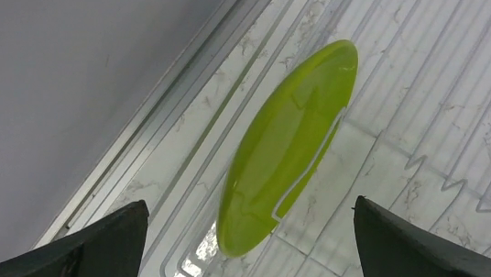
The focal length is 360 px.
Does the lime-green plate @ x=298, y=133 lie left or right of the jaws?
(A) left
(B) right
B
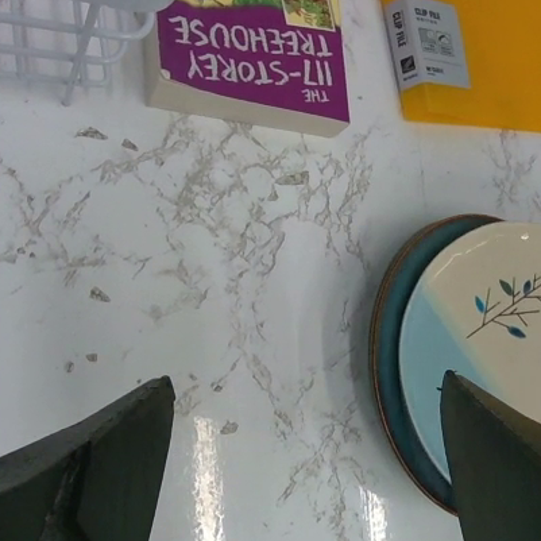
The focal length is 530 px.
Does the teal plate @ x=431, y=240 lie left or right of the jaws?
(A) right
(B) left
A
